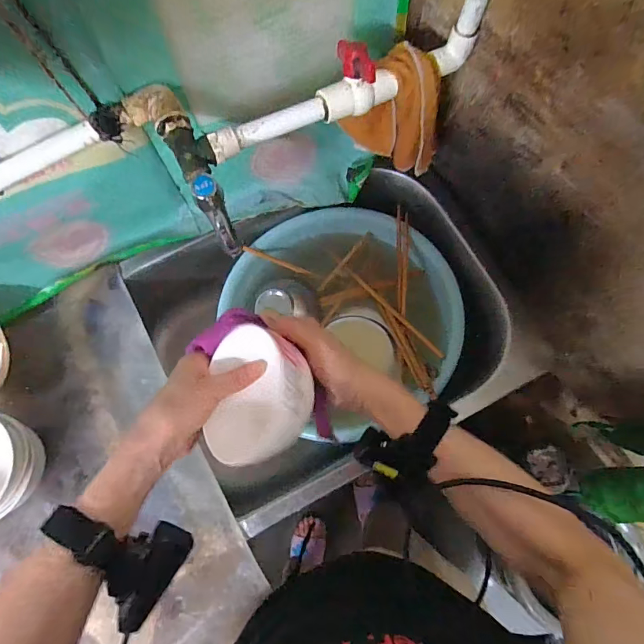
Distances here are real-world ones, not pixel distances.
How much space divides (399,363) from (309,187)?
28.4 centimetres

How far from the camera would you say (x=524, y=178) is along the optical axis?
50.4cm

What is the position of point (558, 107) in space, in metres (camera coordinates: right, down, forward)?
(0.234, -0.213, 0.415)

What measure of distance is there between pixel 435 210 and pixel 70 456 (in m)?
0.573

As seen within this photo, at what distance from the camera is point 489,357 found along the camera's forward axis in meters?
0.556

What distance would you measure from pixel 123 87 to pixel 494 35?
1.190 ft

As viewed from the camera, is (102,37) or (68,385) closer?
(102,37)

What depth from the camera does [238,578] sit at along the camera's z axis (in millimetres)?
457

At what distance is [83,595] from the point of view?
1.006 ft

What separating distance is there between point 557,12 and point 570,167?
146 mm

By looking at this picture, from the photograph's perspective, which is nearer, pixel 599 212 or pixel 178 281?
pixel 599 212

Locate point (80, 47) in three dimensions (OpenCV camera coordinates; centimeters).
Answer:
(-19.3, -21.9, 33.4)

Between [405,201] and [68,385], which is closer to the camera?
[68,385]

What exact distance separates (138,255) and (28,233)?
128mm

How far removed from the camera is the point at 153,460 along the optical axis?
1.104ft

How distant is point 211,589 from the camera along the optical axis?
0.451 metres

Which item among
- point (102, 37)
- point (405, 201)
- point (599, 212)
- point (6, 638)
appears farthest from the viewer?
point (405, 201)

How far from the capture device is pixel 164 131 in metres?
0.380

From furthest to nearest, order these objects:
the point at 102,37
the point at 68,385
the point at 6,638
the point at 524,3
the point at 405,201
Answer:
the point at 405,201, the point at 68,385, the point at 524,3, the point at 102,37, the point at 6,638

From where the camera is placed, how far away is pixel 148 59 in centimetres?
36.6

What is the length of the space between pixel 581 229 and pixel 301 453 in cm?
46.4

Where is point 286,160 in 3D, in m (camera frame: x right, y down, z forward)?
(-0.049, -0.224, 0.581)

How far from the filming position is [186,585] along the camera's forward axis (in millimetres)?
452
